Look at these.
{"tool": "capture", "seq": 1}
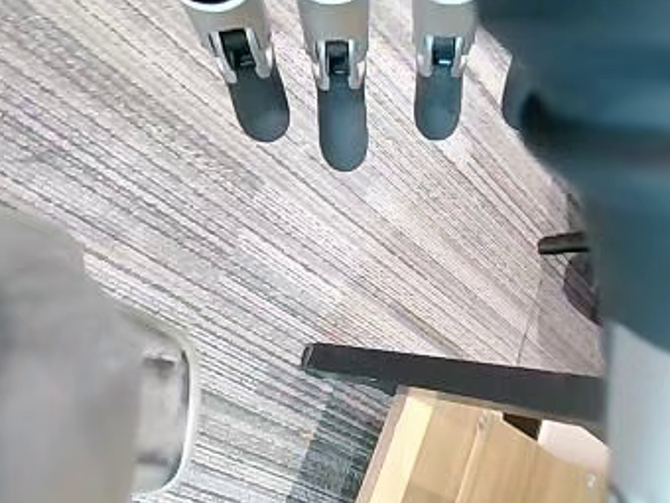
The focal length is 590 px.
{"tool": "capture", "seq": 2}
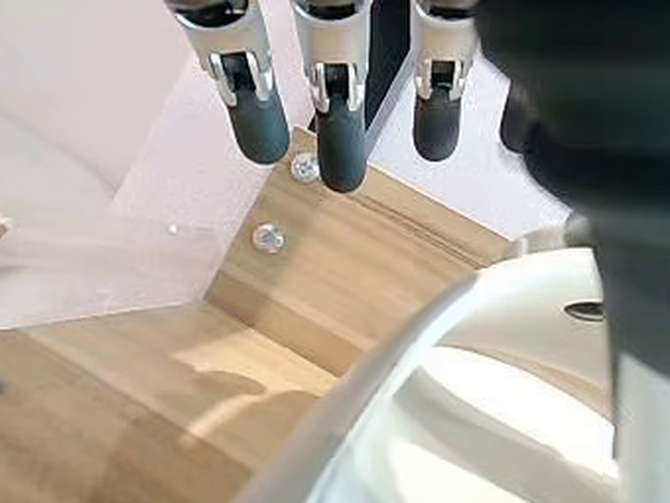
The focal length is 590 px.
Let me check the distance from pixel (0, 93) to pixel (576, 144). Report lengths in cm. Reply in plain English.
They're about 93.2 cm apart.
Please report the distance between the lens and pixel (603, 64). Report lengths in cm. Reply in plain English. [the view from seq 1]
The camera is 4.4 cm from pixel (603, 64).
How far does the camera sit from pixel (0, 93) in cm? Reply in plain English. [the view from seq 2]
It's roughly 83.7 cm from the lens.
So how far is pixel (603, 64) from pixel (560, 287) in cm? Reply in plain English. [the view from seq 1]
I'd say 71.6 cm.
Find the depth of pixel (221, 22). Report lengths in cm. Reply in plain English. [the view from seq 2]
Roughly 13.3 cm from the viewpoint.
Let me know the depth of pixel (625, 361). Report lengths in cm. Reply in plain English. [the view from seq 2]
7.1 cm or so.
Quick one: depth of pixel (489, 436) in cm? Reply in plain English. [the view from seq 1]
It's roughly 43.6 cm from the lens.
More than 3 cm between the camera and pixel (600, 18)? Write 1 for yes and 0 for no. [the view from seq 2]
1
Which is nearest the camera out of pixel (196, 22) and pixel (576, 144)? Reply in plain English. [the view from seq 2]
Pixel (576, 144), by the look of it.
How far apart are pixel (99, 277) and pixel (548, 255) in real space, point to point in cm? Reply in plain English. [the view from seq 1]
51.4 cm
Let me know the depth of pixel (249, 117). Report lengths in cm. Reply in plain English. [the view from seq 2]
Roughly 16.1 cm.
